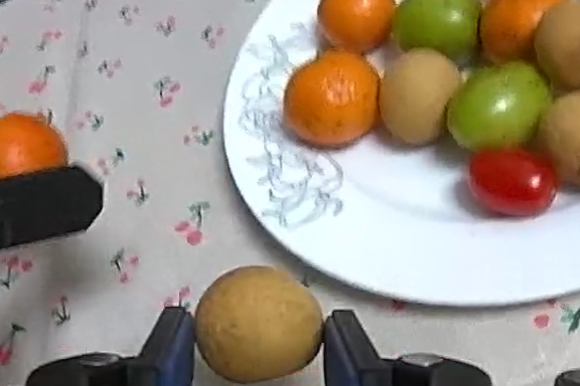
**Question:** To help someone find the orange near [327, 107], should I tell them to look right of the cherry tomato near [513, 184] in the image?
**Answer:** no

**Question:** Which direction should a lid resting on the orange near [327, 107] be shifted in the image to cover the cherry tomato near [513, 184] instead, right or left?
**Answer:** right

**Question:** The white plate near [378, 216] would linger in the frame longest under a pan in which direction, left or right?
**Answer:** right

